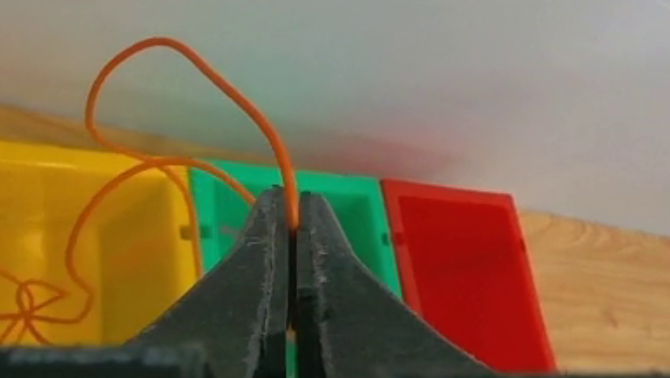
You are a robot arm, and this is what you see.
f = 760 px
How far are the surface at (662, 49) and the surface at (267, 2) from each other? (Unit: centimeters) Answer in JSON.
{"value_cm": 22.0}
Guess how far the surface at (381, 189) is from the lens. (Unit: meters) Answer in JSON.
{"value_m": 0.423}
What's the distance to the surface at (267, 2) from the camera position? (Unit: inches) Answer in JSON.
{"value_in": 12.6}
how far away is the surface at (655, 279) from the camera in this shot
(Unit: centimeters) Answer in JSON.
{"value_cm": 74.9}
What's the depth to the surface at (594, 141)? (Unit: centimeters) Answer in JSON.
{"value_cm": 52.1}
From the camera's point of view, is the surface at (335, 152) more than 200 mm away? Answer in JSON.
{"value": true}
